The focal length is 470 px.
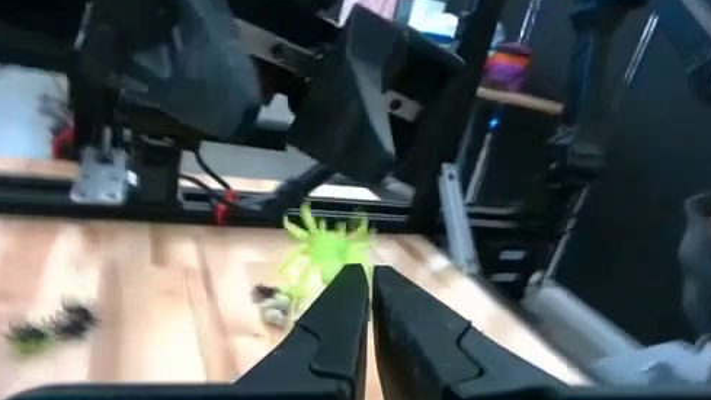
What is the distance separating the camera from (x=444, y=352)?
0.218 feet

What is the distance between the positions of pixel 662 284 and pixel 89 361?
234.4cm

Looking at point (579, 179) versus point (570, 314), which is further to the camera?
point (570, 314)

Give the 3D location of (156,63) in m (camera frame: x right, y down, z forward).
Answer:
(-0.060, -0.041, 0.138)

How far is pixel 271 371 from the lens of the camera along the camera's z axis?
0.195 feet

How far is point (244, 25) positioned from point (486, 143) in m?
2.643

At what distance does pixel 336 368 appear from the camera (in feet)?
0.200

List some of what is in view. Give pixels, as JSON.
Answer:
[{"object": "yellow-green spider", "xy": [323, 246]}]

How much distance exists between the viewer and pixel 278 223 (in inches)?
22.78

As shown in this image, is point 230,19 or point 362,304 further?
point 230,19

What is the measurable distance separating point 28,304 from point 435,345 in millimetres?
380

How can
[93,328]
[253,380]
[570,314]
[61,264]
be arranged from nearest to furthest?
[253,380] → [93,328] → [61,264] → [570,314]

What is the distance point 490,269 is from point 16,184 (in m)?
0.641

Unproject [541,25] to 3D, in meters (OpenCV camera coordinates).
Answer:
(0.930, -0.876, 2.419)

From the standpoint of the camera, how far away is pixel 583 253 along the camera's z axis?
95.68 inches

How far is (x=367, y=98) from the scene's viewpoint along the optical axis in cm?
14.3

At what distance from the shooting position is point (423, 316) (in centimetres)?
7.9

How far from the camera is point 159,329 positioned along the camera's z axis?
353 mm
